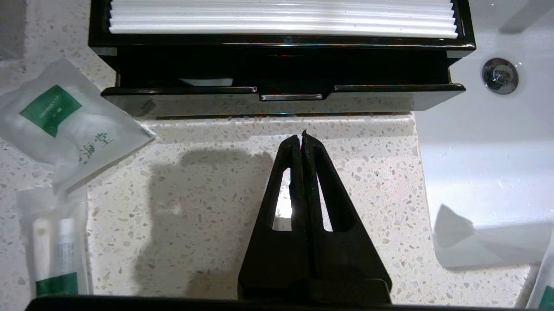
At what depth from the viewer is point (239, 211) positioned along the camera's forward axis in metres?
0.200

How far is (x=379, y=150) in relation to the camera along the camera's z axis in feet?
0.716

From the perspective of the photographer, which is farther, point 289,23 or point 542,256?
point 542,256

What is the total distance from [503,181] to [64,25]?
50.9 cm

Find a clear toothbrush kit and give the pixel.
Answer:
(56, 255)

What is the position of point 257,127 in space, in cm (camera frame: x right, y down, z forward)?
(-1.5, -2.3, 21.2)

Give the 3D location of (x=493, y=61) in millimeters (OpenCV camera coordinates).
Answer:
(322, -145, 414)

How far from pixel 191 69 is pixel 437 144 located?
1.111 ft

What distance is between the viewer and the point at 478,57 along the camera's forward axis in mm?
412

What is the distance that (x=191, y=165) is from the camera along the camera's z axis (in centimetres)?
20.3

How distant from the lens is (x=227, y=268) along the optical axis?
0.192 meters

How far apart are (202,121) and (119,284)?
12.4 centimetres

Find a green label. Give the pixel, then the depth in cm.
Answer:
(51,117), 18.1 cm

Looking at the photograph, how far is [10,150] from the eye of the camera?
0.192 metres

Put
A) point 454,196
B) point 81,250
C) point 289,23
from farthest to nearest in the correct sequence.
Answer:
point 454,196 → point 81,250 → point 289,23

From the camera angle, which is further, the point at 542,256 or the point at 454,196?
the point at 454,196

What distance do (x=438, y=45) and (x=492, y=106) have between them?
1.058 ft

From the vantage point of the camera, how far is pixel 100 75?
0.681 ft

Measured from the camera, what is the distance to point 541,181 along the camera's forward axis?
14.82 inches
